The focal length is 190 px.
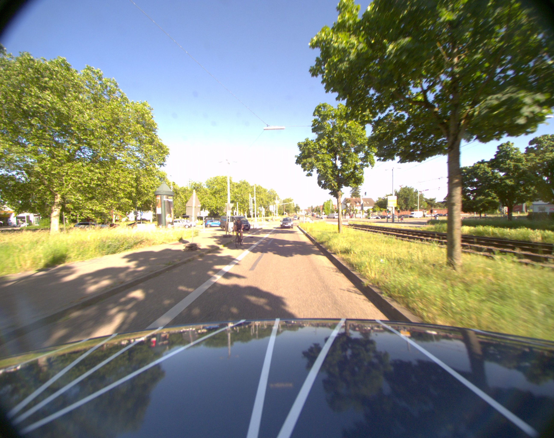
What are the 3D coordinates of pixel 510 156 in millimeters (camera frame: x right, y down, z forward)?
(32988, -9137, 27600)

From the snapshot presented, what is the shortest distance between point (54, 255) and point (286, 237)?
1309cm

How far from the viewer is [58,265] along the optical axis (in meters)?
6.63

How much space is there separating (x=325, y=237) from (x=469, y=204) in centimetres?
4736

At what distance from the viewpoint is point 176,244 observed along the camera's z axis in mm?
11981

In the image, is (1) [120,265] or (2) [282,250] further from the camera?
(2) [282,250]

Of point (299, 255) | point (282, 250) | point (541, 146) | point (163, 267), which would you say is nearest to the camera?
point (163, 267)

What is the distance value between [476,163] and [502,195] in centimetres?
691

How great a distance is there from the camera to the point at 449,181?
4.34m

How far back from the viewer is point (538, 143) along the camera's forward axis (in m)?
29.2

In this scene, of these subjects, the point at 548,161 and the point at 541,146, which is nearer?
the point at 548,161

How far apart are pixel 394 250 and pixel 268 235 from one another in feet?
40.2

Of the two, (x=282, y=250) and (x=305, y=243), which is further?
(x=305, y=243)

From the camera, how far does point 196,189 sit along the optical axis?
64189 millimetres

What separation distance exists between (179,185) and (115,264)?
172ft

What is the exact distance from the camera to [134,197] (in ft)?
82.2

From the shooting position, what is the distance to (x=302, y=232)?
69.9 feet

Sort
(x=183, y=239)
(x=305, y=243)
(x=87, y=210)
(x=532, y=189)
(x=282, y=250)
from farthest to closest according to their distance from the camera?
(x=532, y=189) > (x=87, y=210) > (x=183, y=239) > (x=305, y=243) > (x=282, y=250)

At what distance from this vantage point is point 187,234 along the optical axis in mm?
16560

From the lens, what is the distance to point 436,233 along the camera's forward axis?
52.3 feet

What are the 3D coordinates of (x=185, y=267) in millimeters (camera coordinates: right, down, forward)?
(-3474, 1724, 7324)

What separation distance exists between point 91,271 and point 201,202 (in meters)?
59.2

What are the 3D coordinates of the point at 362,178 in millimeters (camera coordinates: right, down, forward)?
(5989, -2995, 13770)
